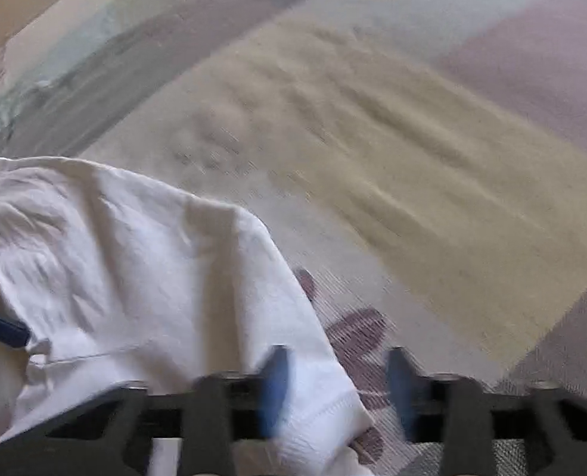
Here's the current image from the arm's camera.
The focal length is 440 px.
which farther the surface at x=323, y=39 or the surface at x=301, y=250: The surface at x=323, y=39
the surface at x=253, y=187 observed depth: 10.8 inches
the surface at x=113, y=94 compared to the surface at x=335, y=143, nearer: The surface at x=335, y=143
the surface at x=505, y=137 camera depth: 9.2 inches
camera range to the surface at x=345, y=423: 6.1 inches
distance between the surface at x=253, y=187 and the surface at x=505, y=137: 6.1 inches
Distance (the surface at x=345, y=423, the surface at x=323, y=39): 11.8 inches
